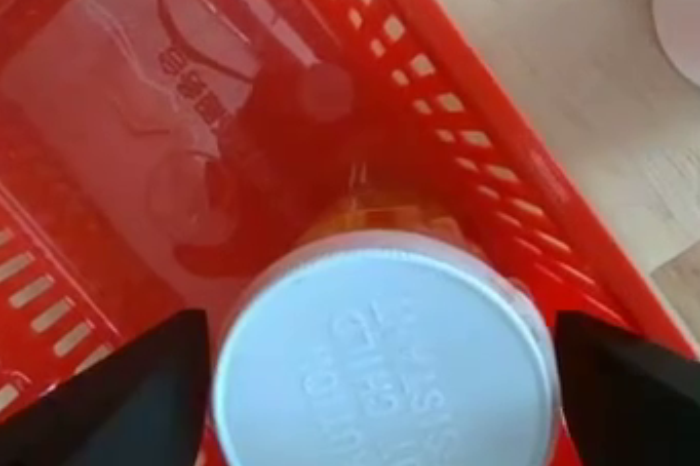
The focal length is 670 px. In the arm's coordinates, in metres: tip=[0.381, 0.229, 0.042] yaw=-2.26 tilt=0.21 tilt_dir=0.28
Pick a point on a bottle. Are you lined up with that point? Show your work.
Bottle: pixel (382, 389)
Going straight down, the gripper lands at: (392, 334)
Error right in the image: about 0.000 m
Error up in the image: about 0.000 m
Image right, in the arm's axes = (cos(yaw), sin(yaw)) = (cos(-2.26), sin(-2.26)) = (-0.636, -0.772)
Image up, in the arm's axes = (-sin(yaw), cos(yaw)) = (0.772, -0.636)
Move = error right * image right + error up * image up = 0.000 * (-0.636, -0.772) + 0.000 * (0.772, -0.636) = (0.000, 0.000) m
New position = tip + move = (0.381, 0.229) + (0.000, 0.000) = (0.381, 0.229) m
Length of the move = sqrt(0.000^2 + 0.000^2) = 0.000 m
Lined up (within 0.02 m)? 0.000 < 0.02, so yes
